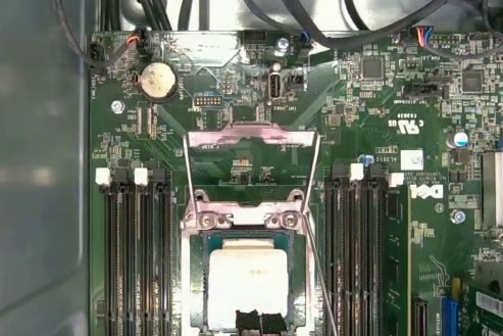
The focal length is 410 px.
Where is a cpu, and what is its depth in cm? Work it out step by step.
Pixel: (243, 278)
Endpoints: (207, 284), (288, 284)
Size in pixels = 288 - 207 = 81 px
Physical size ≈ 4.5 cm
Depth = focal length × physical size / size in pixels = 410 × 4.5 / 81 = 22.8 cm
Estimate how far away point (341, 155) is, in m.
0.23
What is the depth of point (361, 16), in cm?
24.7
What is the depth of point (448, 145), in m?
0.23
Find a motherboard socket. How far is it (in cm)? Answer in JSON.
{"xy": [243, 222], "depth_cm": 22.7}
